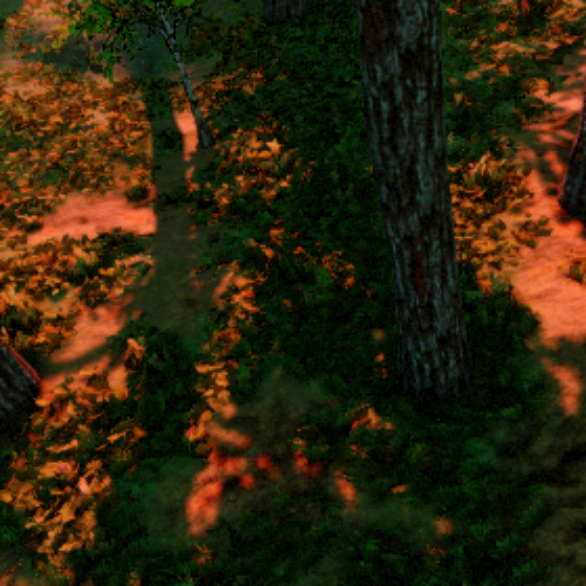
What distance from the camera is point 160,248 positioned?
11.8 m

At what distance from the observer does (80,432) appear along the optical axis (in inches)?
320

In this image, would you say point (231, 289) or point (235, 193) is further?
point (235, 193)

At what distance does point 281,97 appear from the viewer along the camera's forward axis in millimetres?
16037

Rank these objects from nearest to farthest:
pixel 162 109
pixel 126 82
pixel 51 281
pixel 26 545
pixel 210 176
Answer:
pixel 26 545
pixel 51 281
pixel 210 176
pixel 162 109
pixel 126 82

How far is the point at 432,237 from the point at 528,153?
19.0 feet

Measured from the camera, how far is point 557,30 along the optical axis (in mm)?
14974

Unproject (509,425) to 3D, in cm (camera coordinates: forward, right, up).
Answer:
(695, 218, -140)

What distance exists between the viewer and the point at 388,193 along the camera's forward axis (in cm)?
618

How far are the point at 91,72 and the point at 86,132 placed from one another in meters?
4.08

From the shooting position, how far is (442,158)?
19.8ft

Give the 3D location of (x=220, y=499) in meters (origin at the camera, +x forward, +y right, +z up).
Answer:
(6.91, -0.79, -2.23)

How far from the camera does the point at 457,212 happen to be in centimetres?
1027

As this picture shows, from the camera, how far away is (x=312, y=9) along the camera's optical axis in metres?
20.9

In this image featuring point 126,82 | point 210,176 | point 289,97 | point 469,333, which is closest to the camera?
point 469,333

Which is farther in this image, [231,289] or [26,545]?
[231,289]

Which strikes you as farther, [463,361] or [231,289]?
[231,289]

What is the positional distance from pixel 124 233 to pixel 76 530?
22.0ft

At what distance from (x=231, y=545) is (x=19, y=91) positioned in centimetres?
1495

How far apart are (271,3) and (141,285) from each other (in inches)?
495

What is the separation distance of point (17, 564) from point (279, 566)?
2.90 meters

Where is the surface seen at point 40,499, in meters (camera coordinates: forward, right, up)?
(7.42, -3.00, -2.45)

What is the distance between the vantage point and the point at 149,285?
10766 mm
